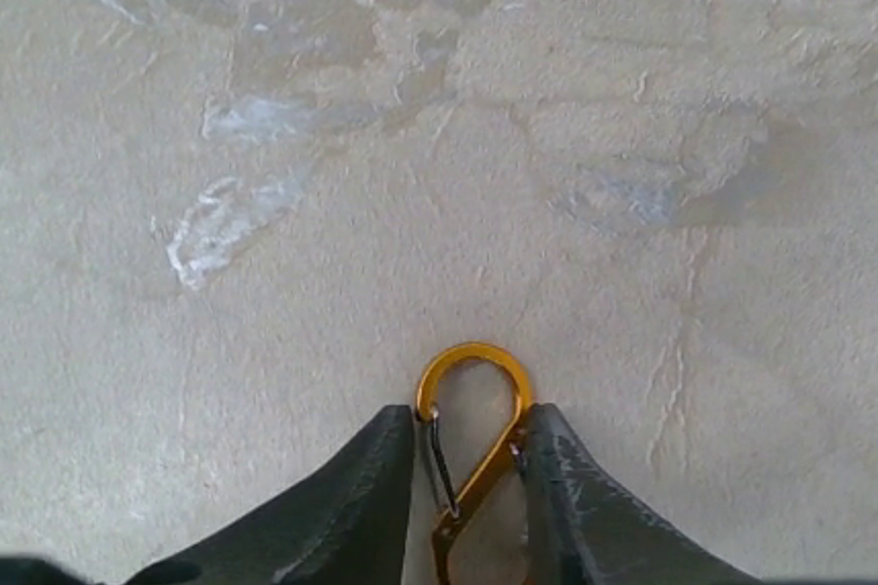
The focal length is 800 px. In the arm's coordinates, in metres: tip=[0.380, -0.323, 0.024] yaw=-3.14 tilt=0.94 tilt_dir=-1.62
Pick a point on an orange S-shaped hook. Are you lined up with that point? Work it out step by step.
Orange S-shaped hook: at (500, 461)
Where the gripper would land, going straight down: (468, 421)
Gap right in the picture ~ 0.006 m
Gap up in the picture ~ -0.007 m
Picture right, in the arm's axes = (cos(yaw), sin(yaw)) = (cos(-3.14), sin(-3.14)) = (-1.000, -0.002)
Picture up, in the arm's axes = (-sin(yaw), cos(yaw)) = (0.002, -1.000)
Move = gap right * picture right + gap up * picture up = 0.006 * (-1.000, -0.002) + (-0.007) * (0.002, -1.000) = (-0.006, 0.007) m
New position = tip + move = (0.380, -0.323) + (-0.006, 0.007) = (0.374, -0.316) m
Length of the move = sqrt((-0.006)**2 + 0.007**2) = 0.009 m
Lined up (within 0.02 m)? 0.009 < 0.02, so yes
